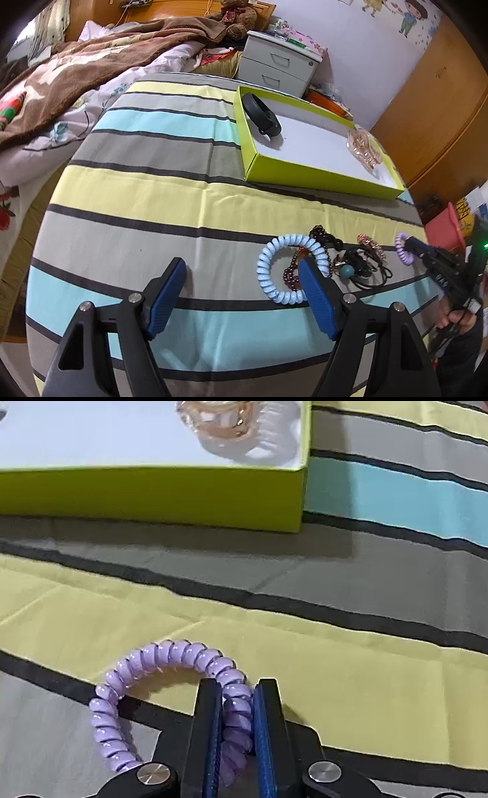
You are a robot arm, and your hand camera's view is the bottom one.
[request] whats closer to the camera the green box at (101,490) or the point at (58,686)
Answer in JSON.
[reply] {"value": "point at (58,686)"}
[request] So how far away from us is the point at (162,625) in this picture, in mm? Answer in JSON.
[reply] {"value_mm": 148}
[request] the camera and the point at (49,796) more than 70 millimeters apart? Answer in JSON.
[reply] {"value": true}
